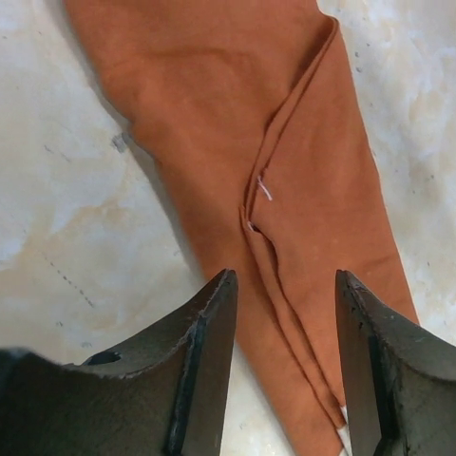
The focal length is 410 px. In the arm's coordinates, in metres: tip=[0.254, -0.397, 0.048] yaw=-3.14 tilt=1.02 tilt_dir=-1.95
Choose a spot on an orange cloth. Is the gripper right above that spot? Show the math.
Orange cloth: pixel (223, 71)
Where the gripper would land: (257, 277)
Error right in the picture ≈ -0.016 m
Error up in the picture ≈ 0.081 m
Picture right, in the arm's axes = (cos(yaw), sin(yaw)) = (cos(-3.14), sin(-3.14)) = (-1.000, -0.002)
Picture up, in the arm's axes = (-sin(yaw), cos(yaw)) = (0.002, -1.000)
Move = error right * picture right + error up * picture up = -0.016 * (-1.000, -0.002) + 0.081 * (0.002, -1.000) = (0.016, -0.081) m
Goal = tip + move = (0.254, -0.397) + (0.016, -0.081) = (0.270, -0.478) m
Length of the move = sqrt(0.016^2 + (-0.081)^2) = 0.083 m
Lined up (within 0.02 m)? 0.083 >= 0.02, so no
